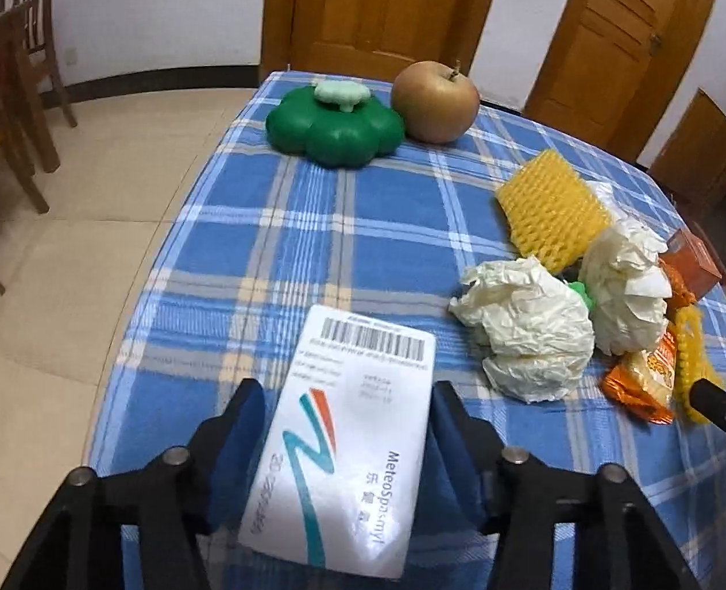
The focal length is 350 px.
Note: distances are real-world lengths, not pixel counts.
Point (417, 27) and point (616, 284) are 1847 mm apart.
distance from point (548, 46) to point (499, 327) is roughly 1852 mm
In the real scene, point (417, 537) and point (404, 188) are separated by 189 mm, point to point.
The camera is separated from point (417, 27) by 1392 mm.
The estimated depth of point (616, 284) from the camera is 134 mm.
Relative to the camera, point (417, 537) sits at a depth of 101 mm.
